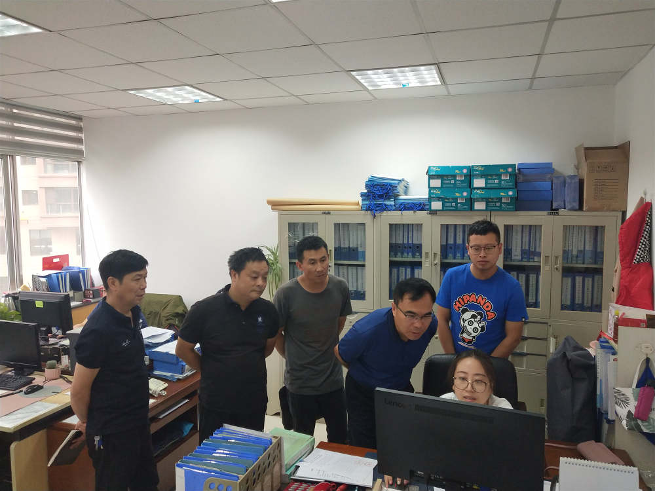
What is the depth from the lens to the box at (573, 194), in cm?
406.5
